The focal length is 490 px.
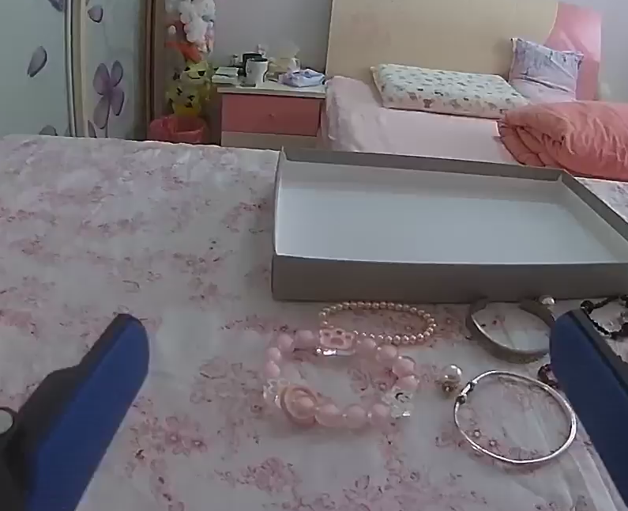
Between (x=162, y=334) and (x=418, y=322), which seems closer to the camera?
(x=162, y=334)

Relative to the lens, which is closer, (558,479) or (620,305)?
(558,479)

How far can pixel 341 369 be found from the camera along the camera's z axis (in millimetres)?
277

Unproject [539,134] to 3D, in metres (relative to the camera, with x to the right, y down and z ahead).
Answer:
(0.732, -0.378, 1.423)

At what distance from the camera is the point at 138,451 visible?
0.698ft

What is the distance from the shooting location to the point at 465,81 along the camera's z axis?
202.7 centimetres

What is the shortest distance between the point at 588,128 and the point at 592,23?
1.41m

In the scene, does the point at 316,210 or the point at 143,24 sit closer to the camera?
the point at 316,210

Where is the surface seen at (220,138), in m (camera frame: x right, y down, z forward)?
(-0.422, -0.516, 2.103)

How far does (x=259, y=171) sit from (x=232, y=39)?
1.95 m

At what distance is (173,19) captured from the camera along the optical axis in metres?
1.95

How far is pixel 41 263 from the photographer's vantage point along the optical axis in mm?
329

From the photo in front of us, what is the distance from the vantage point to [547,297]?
1.080 ft

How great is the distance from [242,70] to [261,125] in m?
0.31

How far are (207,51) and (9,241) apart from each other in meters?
1.98

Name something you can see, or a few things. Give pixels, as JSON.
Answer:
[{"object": "small pearl strand", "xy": [378, 323]}, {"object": "pink bead bracelet", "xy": [341, 383]}, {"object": "thin silver bangle", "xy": [514, 419]}, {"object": "wide grey bangle", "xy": [508, 329]}, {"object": "black bead bracelet", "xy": [613, 317]}]

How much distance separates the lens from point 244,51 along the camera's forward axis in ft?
7.28

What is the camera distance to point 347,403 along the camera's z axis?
25.4cm
